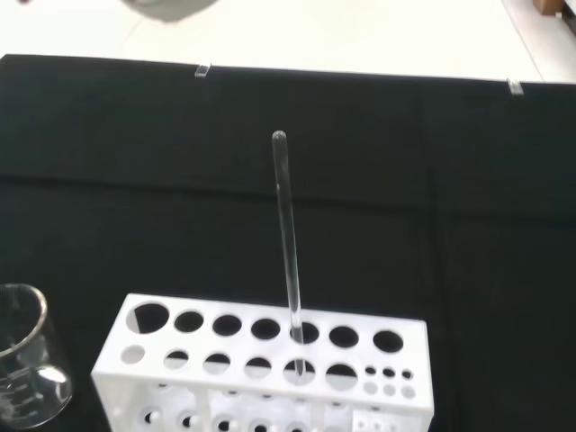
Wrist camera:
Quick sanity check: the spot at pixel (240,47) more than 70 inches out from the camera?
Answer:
yes
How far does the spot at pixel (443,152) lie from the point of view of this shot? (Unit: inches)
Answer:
28.5
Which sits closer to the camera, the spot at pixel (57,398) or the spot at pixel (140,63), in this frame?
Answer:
spot at pixel (57,398)
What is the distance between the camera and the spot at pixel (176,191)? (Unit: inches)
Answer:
26.0
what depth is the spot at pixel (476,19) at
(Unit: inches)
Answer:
116.7
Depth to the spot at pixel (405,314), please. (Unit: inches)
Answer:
20.5
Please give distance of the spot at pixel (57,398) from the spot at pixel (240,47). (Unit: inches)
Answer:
93.3
